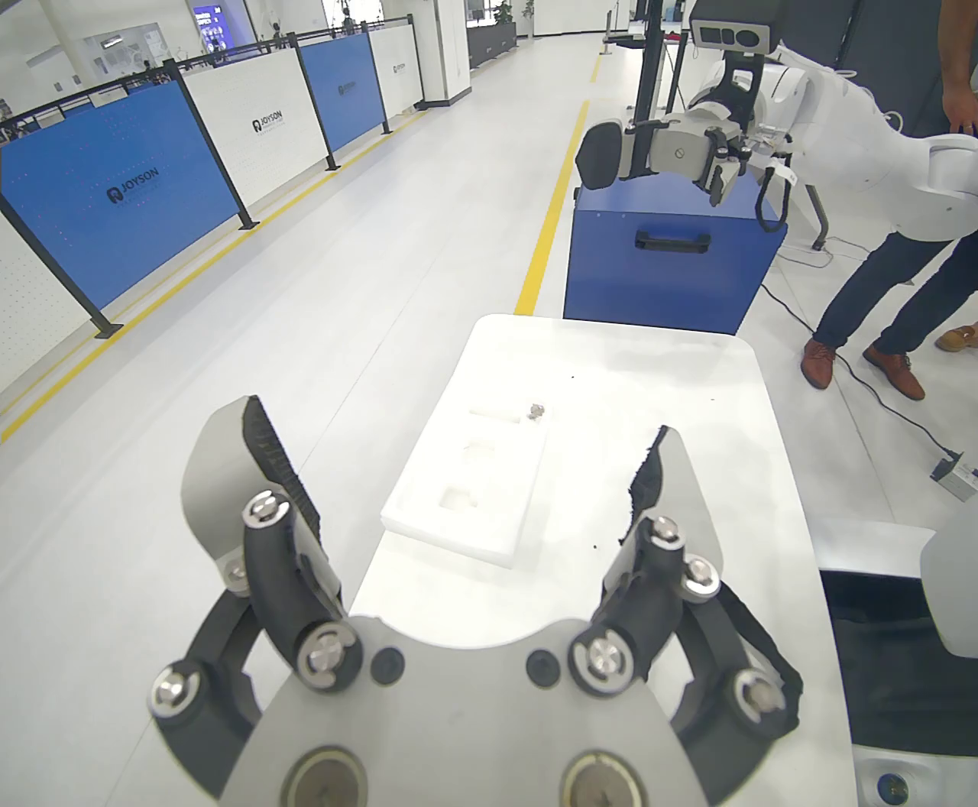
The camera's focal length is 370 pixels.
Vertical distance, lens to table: 52.1 cm.
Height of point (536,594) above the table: 0.0 cm.
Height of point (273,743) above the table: 45.5 cm.
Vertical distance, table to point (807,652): 0.0 cm.
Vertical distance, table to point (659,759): 45.1 cm.
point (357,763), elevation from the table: 45.5 cm.
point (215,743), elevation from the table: 44.8 cm.
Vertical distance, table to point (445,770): 45.4 cm.
